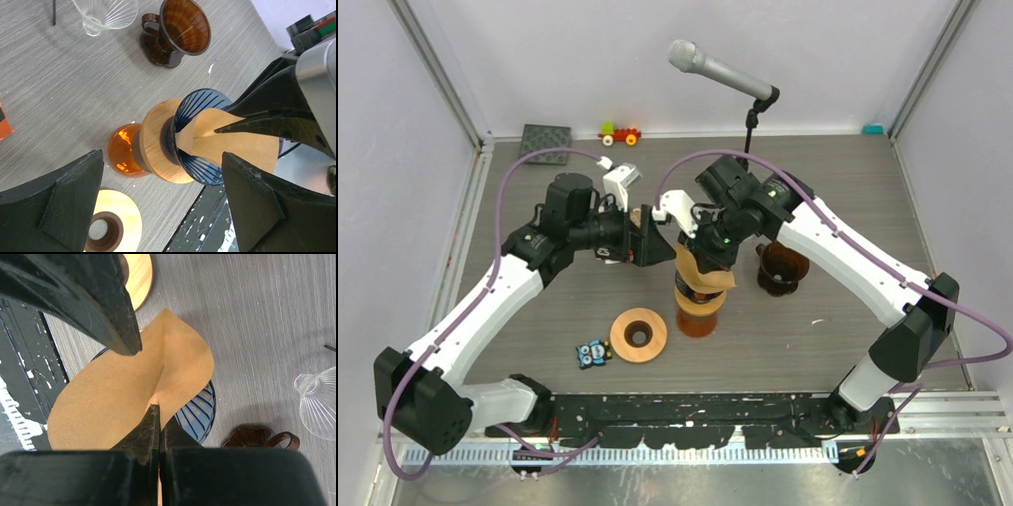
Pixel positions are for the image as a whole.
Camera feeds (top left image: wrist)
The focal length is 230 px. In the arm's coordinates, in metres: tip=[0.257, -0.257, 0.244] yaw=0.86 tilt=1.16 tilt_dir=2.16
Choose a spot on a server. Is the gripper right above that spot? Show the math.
Server: at (123, 150)
Going straight down, the gripper lands at: (161, 154)
Offset right in the picture ~ 0.055 m (as if seen from straight overhead; perspective puts the point's pixel left of the landing spot)
Offset up in the picture ~ 0.025 m
Picture right, in the arm's axes = (cos(yaw), sin(yaw)) = (cos(0.86), sin(0.86)) = (0.652, 0.758)
Picture up, in the arm's axes = (-sin(yaw), cos(yaw)) = (-0.758, 0.652)
Move = offset right * picture right + offset up * picture up = 0.055 * (0.652, 0.758) + 0.025 * (-0.758, 0.652) = (0.017, 0.058) m
Goal = tip + move = (0.257, -0.257) + (0.017, 0.058) = (0.274, -0.199) m
Length of the move = sqrt(0.017**2 + 0.058**2) = 0.060 m
Lined up (within 0.02 m)? 0.060 >= 0.02, so no
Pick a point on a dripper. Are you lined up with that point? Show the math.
Dripper: at (201, 100)
Going straight down, the gripper lands at: (161, 154)
Offset right in the picture ~ 0.068 m
Offset up in the picture ~ 0.060 m
Picture right, in the arm's axes = (cos(yaw), sin(yaw)) = (cos(0.86), sin(0.86)) = (0.652, 0.758)
Picture up, in the arm's axes = (-sin(yaw), cos(yaw)) = (-0.758, 0.652)
Move = offset right * picture right + offset up * picture up = 0.068 * (0.652, 0.758) + 0.060 * (-0.758, 0.652) = (-0.001, 0.091) m
Goal = tip + move = (0.257, -0.257) + (-0.001, 0.091) = (0.256, -0.166) m
Length of the move = sqrt((-0.001)**2 + 0.091**2) = 0.091 m
Lined up (within 0.02 m)? 0.091 >= 0.02, so no
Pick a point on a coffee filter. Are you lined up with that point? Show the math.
Coffee filter: at (237, 147)
Going straight down, the gripper lands at: (161, 154)
Offset right in the picture ~ 0.079 m
Offset up in the picture ~ 0.010 m
Picture right, in the arm's axes = (cos(yaw), sin(yaw)) = (cos(0.86), sin(0.86)) = (0.652, 0.758)
Picture up, in the arm's axes = (-sin(yaw), cos(yaw)) = (-0.758, 0.652)
Move = offset right * picture right + offset up * picture up = 0.079 * (0.652, 0.758) + 0.010 * (-0.758, 0.652) = (0.044, 0.066) m
Goal = tip + move = (0.257, -0.257) + (0.044, 0.066) = (0.301, -0.191) m
Length of the move = sqrt(0.044**2 + 0.066**2) = 0.079 m
Lined up (within 0.02 m)? 0.079 >= 0.02, so no
